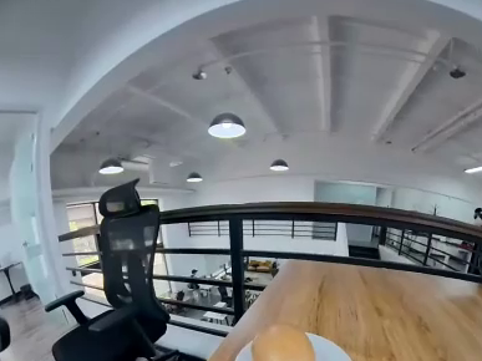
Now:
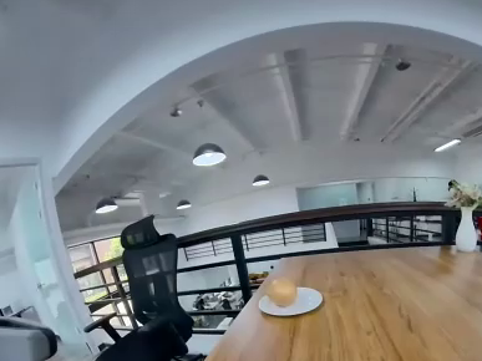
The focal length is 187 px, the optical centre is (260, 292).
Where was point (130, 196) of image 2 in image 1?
[138, 159]
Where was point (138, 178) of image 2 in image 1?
[151, 143]
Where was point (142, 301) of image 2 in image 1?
[114, 282]
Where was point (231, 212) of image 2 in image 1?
[242, 193]
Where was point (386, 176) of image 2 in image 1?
[409, 186]
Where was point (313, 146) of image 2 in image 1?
[340, 140]
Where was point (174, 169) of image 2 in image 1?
[190, 139]
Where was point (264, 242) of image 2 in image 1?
[271, 230]
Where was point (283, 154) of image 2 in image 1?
[307, 143]
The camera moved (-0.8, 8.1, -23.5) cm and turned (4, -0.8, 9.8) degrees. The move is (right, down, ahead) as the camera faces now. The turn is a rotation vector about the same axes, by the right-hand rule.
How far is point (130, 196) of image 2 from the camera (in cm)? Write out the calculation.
Same point in image 1: (138, 159)
Lens distortion: too large to triangulate
Depth by eye ≈ 408.2 cm
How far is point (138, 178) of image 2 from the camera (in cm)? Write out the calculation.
Same point in image 1: (151, 143)
Lens distortion: too large to triangulate
Depth by eye ≈ 446.1 cm
